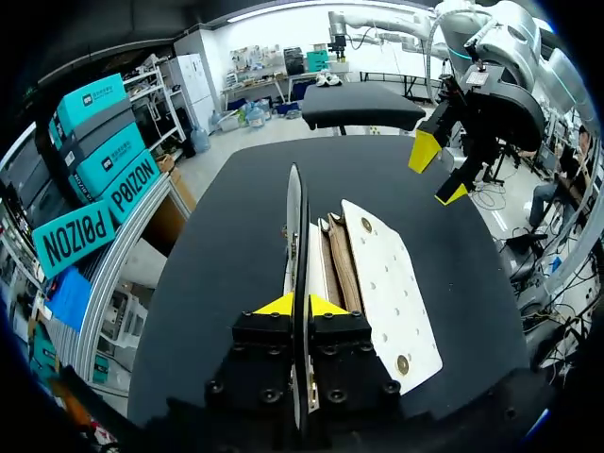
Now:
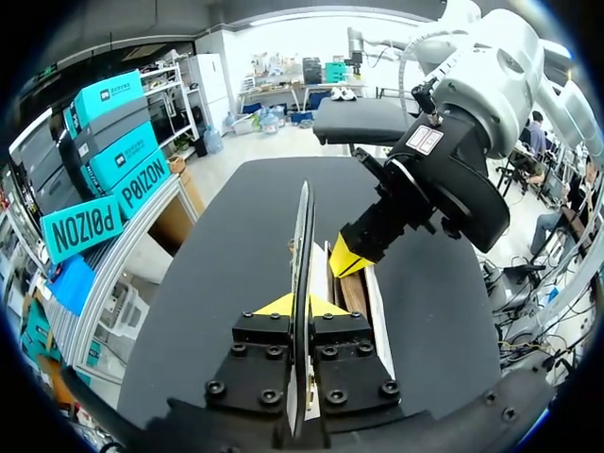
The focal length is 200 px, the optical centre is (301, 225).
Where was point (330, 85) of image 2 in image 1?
[314, 73]
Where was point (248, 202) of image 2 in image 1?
[242, 190]
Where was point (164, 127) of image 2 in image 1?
[150, 133]
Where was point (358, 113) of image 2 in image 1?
[345, 96]
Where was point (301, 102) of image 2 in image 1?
[286, 93]
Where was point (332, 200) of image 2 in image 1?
[330, 179]
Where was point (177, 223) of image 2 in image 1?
[171, 224]
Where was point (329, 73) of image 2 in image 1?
[311, 62]
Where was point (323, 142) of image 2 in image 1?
[313, 127]
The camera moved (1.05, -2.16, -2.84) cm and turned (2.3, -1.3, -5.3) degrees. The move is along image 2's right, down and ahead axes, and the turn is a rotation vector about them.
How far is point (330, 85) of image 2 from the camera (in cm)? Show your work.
In image 1: (314, 73)
Lens distortion: too large to triangulate
Depth by eye ≈ 345.7 cm
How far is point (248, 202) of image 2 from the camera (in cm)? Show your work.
In image 1: (242, 190)
Lens distortion: small
With the camera's turn undone = (242, 190) rotated by (-2.3, 1.3, 5.3) degrees = (250, 193)
Disparity in y = 193 − 202 = -9 px, too small to triangulate
Depth by eye ≈ 54.7 cm
